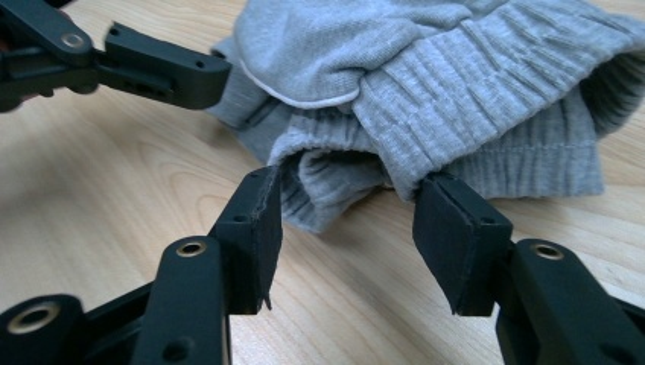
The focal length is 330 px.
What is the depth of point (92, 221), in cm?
18.8
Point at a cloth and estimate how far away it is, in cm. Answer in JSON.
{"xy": [388, 90], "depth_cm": 9.9}
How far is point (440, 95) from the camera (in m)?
0.09
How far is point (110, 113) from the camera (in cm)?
24.5
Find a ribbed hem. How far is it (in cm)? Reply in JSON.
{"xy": [479, 75], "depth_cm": 9.4}
